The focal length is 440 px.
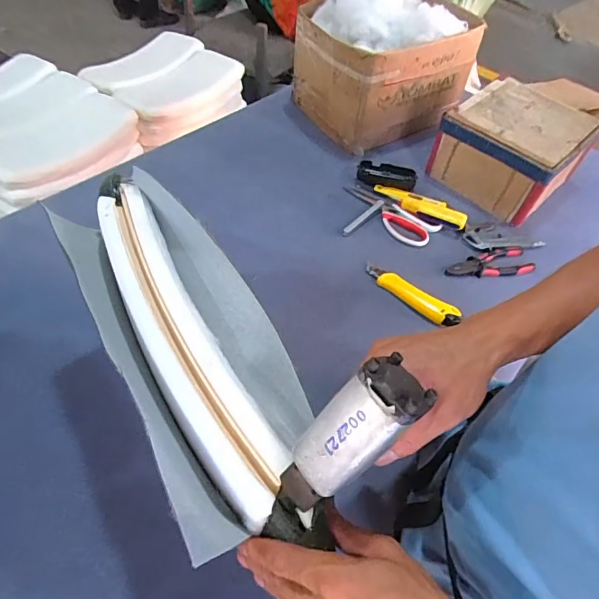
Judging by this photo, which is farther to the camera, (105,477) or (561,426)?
(105,477)

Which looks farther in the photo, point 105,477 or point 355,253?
point 355,253

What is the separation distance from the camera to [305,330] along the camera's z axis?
2.077 feet

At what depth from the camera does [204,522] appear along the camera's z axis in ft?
0.968

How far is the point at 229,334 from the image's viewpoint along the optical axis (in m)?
0.411

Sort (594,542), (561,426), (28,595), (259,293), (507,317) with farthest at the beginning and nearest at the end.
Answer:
(259,293) > (28,595) > (507,317) > (561,426) > (594,542)

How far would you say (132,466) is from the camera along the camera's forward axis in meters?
0.485

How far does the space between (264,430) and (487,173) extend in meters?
0.652

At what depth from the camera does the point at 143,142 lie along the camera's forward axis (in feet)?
4.861

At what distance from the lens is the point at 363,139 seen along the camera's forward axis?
87.5 cm

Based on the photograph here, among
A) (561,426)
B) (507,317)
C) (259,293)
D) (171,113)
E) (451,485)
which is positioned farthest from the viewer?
(171,113)

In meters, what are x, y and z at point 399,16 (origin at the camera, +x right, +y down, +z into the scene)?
(0.181, -0.511, 0.796)

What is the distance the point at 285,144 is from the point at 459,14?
15.28 inches

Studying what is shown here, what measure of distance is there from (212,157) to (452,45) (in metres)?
0.491

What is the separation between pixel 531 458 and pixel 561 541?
52 millimetres

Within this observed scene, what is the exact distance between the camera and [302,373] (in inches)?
23.19

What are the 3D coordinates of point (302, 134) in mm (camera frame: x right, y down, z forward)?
(6, -350, 933)

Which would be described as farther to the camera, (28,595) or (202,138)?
(202,138)

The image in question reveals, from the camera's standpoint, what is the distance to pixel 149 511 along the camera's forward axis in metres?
0.467

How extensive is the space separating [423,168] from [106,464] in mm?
742

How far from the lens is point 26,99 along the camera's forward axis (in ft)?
4.452

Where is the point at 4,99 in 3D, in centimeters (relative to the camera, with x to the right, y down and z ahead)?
(-90.2, -61.1, 134.8)

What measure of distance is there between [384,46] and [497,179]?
0.320 meters
